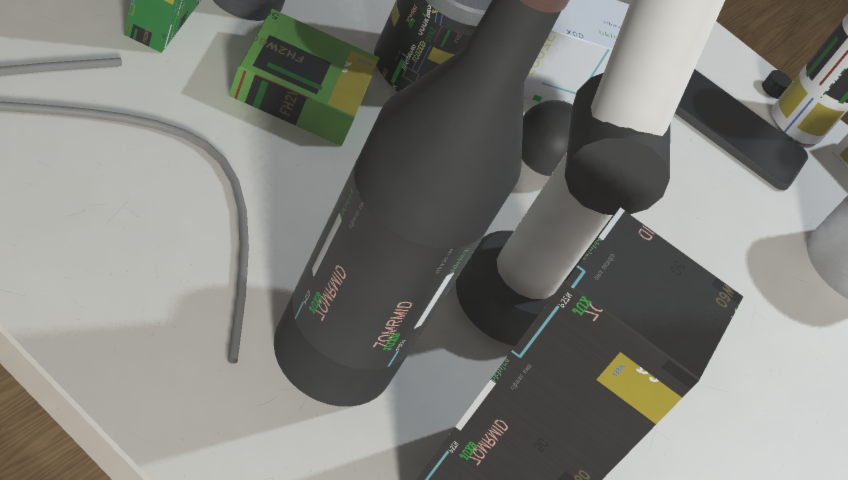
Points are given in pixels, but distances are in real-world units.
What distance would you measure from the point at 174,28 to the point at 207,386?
0.286 metres

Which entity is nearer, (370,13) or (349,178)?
(349,178)

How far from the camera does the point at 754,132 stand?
39.74 inches

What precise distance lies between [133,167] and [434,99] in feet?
0.902

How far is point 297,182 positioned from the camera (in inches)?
30.70

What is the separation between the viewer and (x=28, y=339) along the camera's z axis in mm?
630

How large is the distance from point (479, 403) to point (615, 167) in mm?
158

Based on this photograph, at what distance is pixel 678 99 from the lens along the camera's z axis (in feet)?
2.058

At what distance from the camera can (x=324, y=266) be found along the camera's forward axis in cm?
61.7

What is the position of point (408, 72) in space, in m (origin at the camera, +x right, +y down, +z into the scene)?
(-0.011, -0.123, 0.857)

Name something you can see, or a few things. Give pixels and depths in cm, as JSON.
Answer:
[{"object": "phone", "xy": [741, 132], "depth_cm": 100.2}, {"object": "ball", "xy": [546, 135], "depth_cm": 83.9}]

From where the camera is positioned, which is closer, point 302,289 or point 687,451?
point 302,289

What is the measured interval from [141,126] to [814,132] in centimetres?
59.2

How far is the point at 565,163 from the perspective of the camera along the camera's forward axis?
680mm

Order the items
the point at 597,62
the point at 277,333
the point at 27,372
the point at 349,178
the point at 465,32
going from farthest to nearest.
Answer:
the point at 597,62, the point at 465,32, the point at 277,333, the point at 27,372, the point at 349,178

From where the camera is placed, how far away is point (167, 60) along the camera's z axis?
2.652 feet

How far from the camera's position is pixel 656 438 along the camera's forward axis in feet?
2.470

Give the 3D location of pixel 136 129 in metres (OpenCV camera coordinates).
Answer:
(-0.187, -0.072, 0.757)
